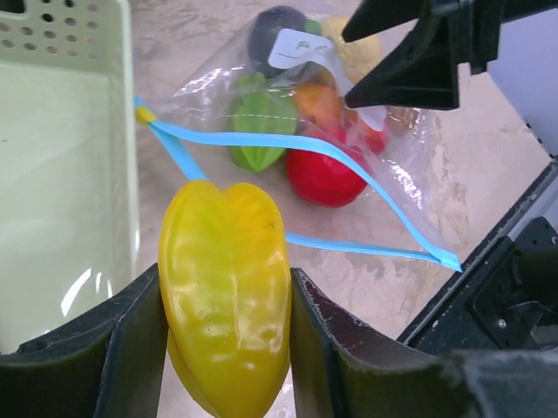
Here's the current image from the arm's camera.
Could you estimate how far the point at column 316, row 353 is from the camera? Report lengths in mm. It's about 83mm away.
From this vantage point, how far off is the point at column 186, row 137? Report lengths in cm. Maybe 25.6cm.
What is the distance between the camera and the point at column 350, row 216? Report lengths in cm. About 38.5cm.
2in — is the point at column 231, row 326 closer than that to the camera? no
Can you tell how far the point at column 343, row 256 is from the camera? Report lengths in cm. Looks like 36.5cm.
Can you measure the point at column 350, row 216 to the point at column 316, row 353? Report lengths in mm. The distance is about 309mm.
